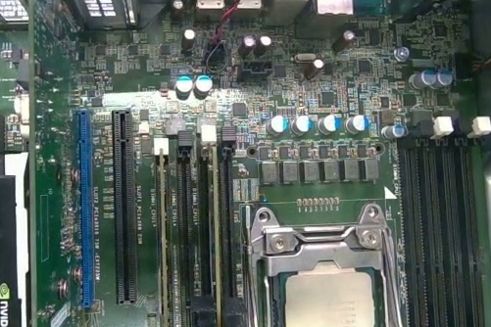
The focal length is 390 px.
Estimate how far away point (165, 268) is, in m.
0.180
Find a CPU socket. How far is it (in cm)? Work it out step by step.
Pixel: (325, 297)
Endpoints: (248, 290), (396, 285)
Span in pixels = √((396 − 248)² + (290 − 285)²) = 148 px
Physical span ≈ 7.4 cm
Depth = focal length × physical span ÷ span in pixels = 390 × 7.4 ÷ 148 = 19.5 cm
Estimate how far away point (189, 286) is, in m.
0.184
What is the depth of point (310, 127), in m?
0.195
